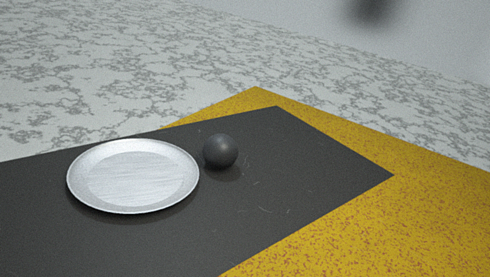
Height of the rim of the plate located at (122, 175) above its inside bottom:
0.010 m
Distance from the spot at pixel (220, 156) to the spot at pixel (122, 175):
0.142 m
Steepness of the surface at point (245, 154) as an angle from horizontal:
0 deg
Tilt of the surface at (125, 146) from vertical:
69 deg
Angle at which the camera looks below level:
29 deg
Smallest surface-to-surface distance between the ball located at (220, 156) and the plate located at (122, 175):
0.013 m
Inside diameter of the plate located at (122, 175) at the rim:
0.174 m
